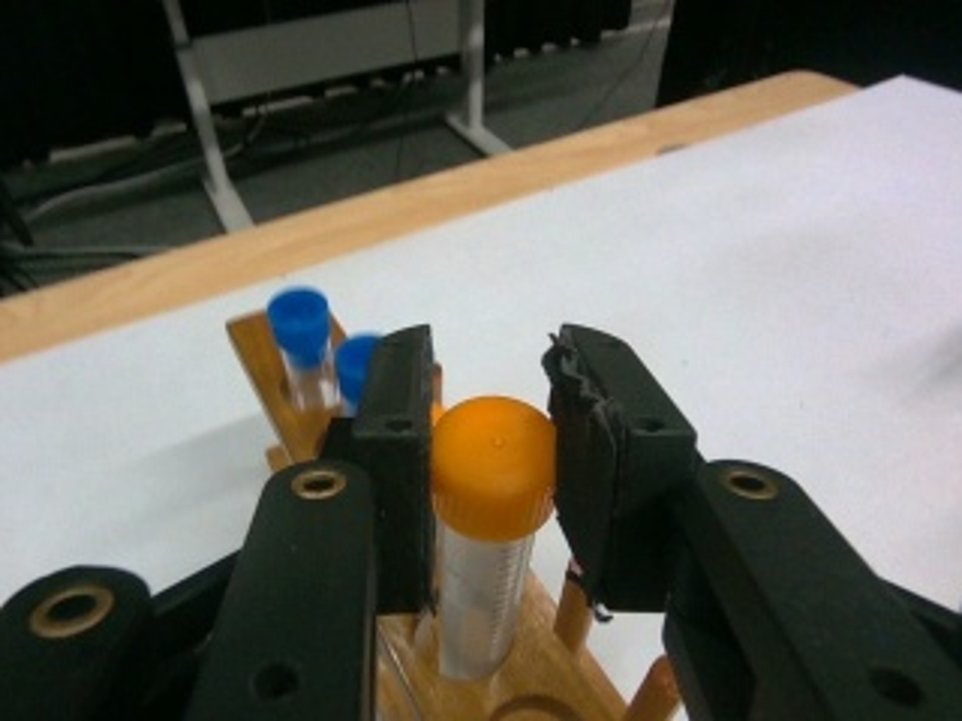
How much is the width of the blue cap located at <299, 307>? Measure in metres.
0.015 m.
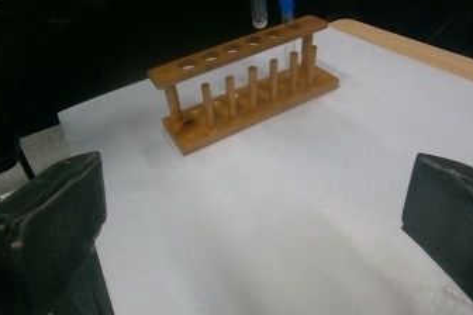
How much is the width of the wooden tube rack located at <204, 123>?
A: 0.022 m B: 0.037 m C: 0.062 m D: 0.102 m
D
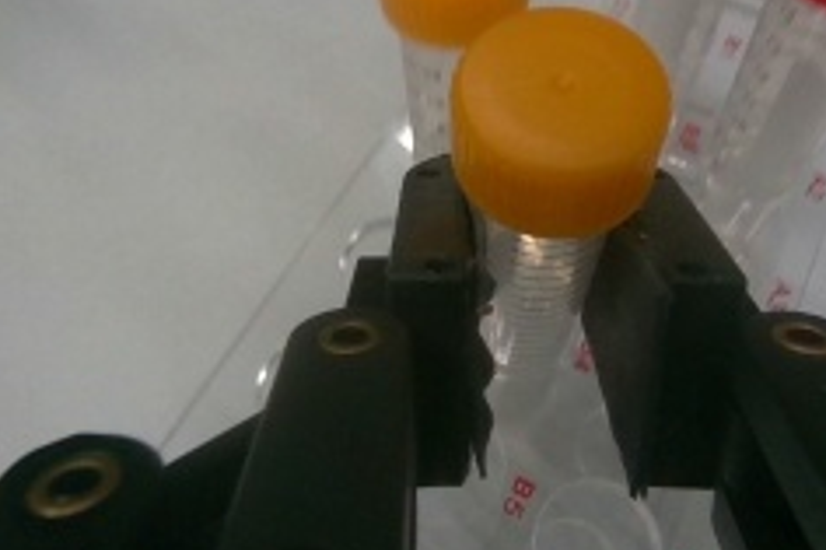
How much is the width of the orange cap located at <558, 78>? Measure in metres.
0.016 m.
